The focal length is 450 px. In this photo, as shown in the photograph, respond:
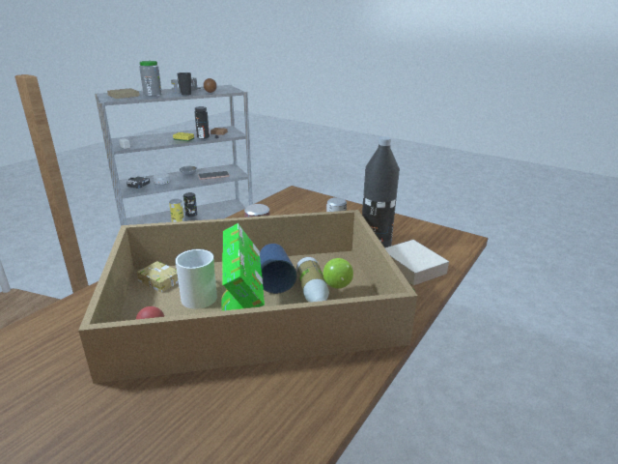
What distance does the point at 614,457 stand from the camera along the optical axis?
171.1cm

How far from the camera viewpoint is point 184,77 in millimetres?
2104

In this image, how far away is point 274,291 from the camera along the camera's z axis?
3.466ft

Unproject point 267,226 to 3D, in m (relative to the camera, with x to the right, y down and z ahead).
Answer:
(-0.106, -0.014, 1.160)

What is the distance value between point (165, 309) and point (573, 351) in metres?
2.088

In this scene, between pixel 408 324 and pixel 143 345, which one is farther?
pixel 408 324

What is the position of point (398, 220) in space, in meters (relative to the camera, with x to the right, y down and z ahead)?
(0.282, -0.035, 1.425)

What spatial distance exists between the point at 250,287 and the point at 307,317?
0.120 meters

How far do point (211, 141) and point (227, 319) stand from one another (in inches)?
64.13

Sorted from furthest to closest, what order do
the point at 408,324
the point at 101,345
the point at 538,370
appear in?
1. the point at 538,370
2. the point at 408,324
3. the point at 101,345

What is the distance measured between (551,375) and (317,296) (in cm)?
165.3

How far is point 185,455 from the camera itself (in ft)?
2.231

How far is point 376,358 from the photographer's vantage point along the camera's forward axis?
87.3 cm

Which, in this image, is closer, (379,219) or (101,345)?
(101,345)

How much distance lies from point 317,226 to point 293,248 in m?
0.089

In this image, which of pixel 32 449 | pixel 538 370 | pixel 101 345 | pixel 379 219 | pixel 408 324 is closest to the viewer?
pixel 32 449

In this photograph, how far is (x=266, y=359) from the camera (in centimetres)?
85.4

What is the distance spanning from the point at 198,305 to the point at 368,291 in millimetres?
393

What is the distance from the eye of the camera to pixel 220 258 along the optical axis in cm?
117.6

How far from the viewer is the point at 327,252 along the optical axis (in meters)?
1.230

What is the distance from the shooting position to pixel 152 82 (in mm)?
2077

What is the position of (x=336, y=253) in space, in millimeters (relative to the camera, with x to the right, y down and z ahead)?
(75, 59, 1227)

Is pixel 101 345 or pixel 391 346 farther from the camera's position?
pixel 391 346
